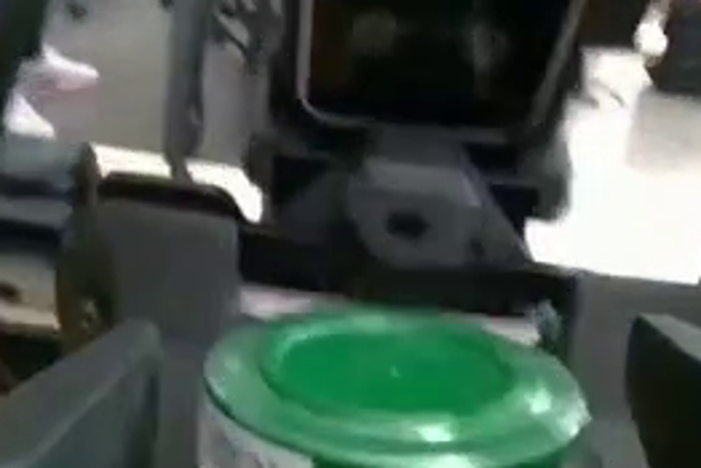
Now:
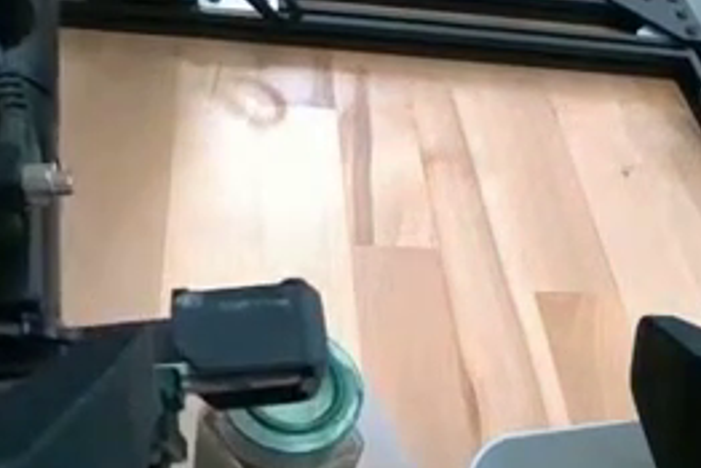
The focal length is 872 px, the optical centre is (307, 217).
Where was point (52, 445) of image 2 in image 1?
on the gripper
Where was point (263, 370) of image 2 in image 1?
moved
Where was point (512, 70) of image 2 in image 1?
out of view
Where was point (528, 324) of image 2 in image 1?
out of view
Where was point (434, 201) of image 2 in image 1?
out of view
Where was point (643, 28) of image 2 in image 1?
out of view
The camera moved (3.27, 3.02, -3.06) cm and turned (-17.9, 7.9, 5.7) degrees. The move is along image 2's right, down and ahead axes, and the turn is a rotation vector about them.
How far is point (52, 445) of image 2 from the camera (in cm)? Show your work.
Same point in image 1: it moves with the camera, so can't triangulate
Estimated depth ≈ 7.4 cm
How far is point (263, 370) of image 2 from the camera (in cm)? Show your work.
Same point in image 1: it moved, so can't triangulate
Estimated depth ≈ 19.3 cm
